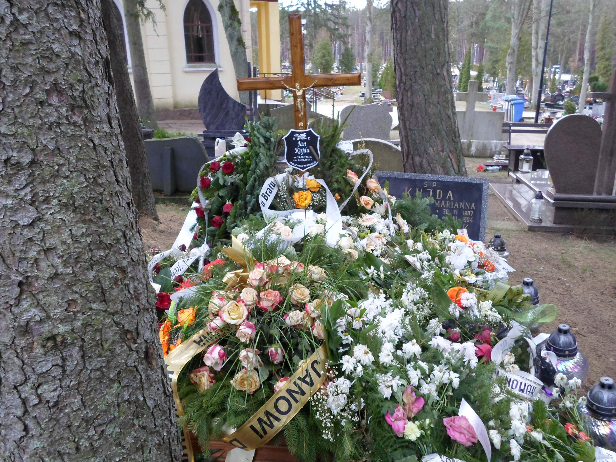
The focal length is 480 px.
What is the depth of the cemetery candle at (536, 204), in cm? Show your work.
Opposite edges: (538, 190), (535, 222)
Actual size ≈ 29.8 cm
Size in the image = √((538 - 535)² + (222 - 190)²) = 32 px
Depth = focal length × actual size / size in the image = 480 × 29.8 / 32 = 447.0 cm
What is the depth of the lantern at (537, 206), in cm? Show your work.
Opposite edges: (538, 191), (536, 222)
Actual size ≈ 29.8 cm
Size in the image = √((538 - 536)² + (222 - 191)²) = 31 px
Depth = focal length × actual size / size in the image = 480 × 29.8 / 31 = 461.4 cm
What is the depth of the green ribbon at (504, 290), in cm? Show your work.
Opposite edges: (485, 299), (522, 288)
Actual size ≈ 19.3 cm
Size in the image = √((522 - 485)² + (299 - 288)²) = 39 px
Depth = focal length × actual size / size in the image = 480 × 19.3 / 39 = 237.5 cm
